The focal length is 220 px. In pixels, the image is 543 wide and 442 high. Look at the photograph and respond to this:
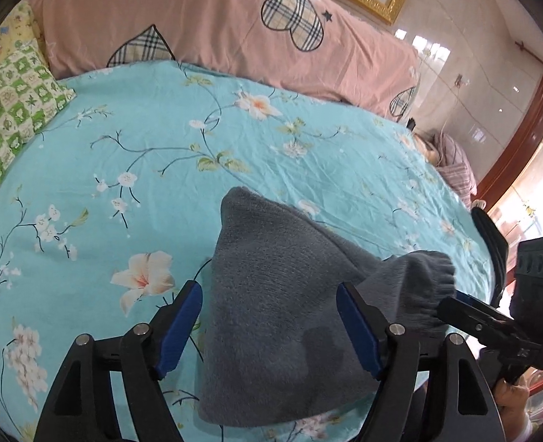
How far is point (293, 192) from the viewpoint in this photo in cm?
33.6

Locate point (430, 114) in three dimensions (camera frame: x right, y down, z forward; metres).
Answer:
(1.086, -0.727, 1.112)

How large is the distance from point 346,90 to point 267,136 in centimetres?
41.0

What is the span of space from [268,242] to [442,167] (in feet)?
4.983

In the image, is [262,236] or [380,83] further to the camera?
[380,83]

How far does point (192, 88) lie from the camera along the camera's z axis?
0.411 m

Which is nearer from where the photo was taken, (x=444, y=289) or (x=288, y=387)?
(x=288, y=387)

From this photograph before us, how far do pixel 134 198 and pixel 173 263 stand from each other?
3.94 inches

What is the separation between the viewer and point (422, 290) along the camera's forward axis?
14.4cm

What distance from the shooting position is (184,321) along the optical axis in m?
0.086

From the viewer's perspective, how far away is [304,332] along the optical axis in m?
0.130

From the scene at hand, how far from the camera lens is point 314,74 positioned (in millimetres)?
550

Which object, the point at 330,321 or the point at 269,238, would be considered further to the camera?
the point at 269,238

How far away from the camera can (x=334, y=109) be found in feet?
1.937

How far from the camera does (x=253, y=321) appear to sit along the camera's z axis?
0.429ft

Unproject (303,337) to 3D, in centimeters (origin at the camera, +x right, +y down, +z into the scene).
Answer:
(2.1, 7.4, 12.8)

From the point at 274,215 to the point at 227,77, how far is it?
48.3cm

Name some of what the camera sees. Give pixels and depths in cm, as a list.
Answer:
- turquoise flowered bed sheet (164,155): 29.3 cm
